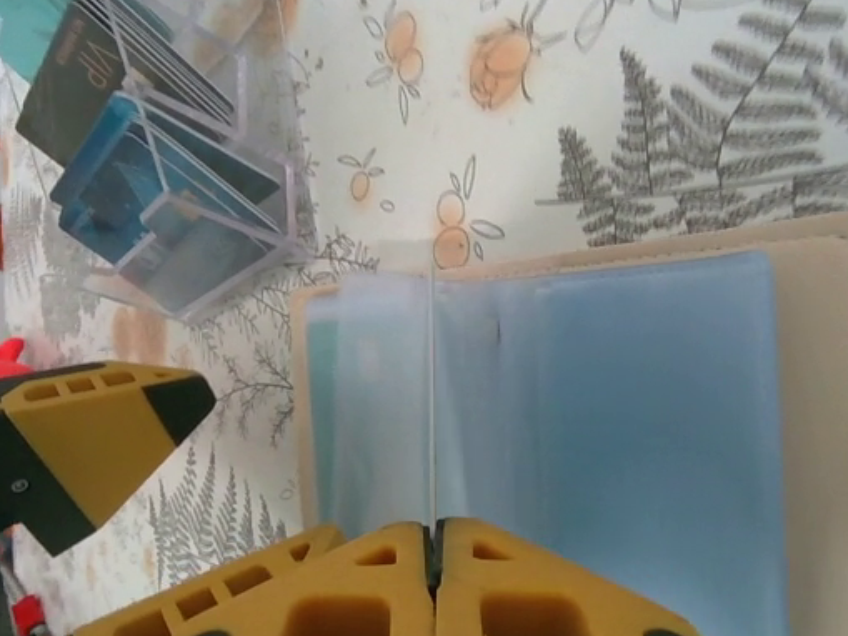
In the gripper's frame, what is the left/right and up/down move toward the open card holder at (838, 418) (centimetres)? 6 cm to the right; 1 cm up
